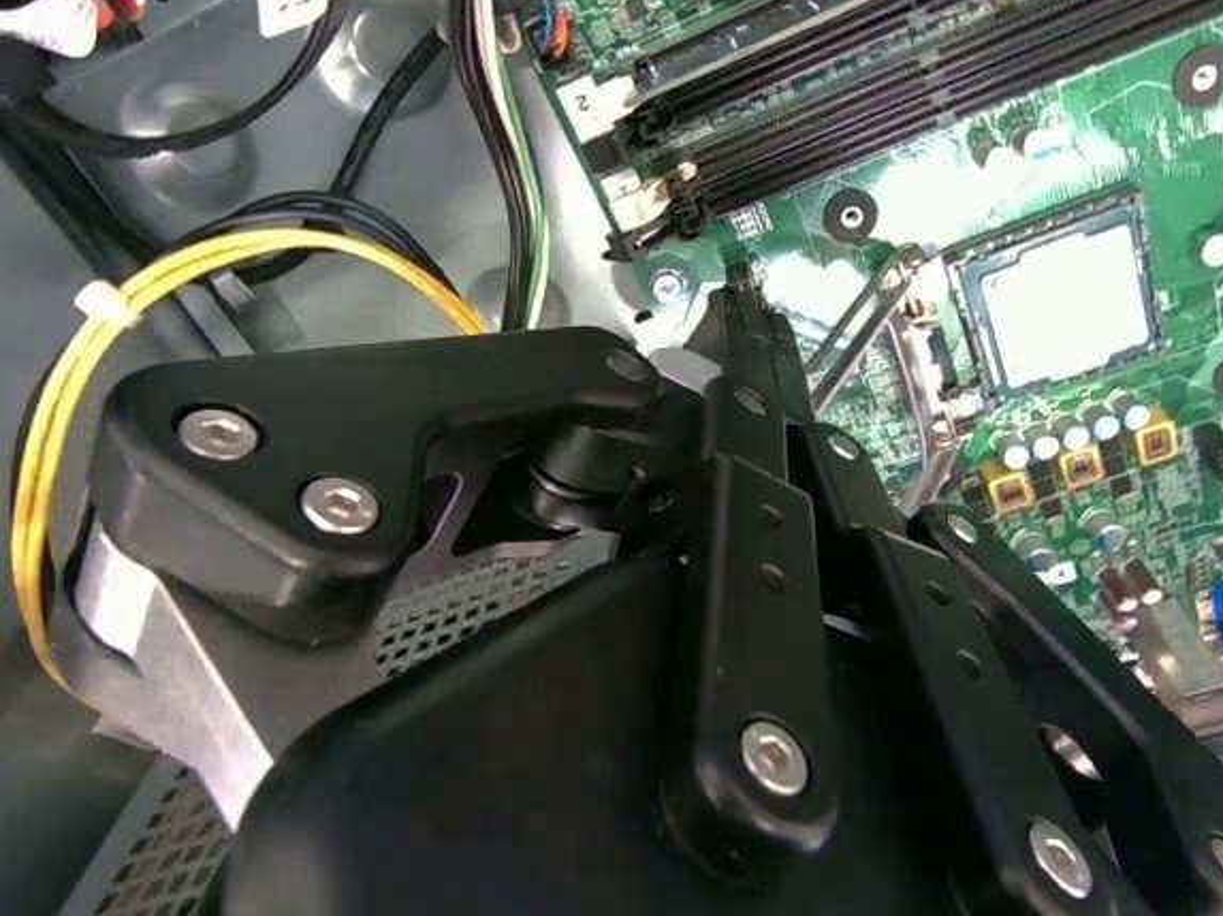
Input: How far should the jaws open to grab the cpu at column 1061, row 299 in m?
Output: It's about 0.039 m across.
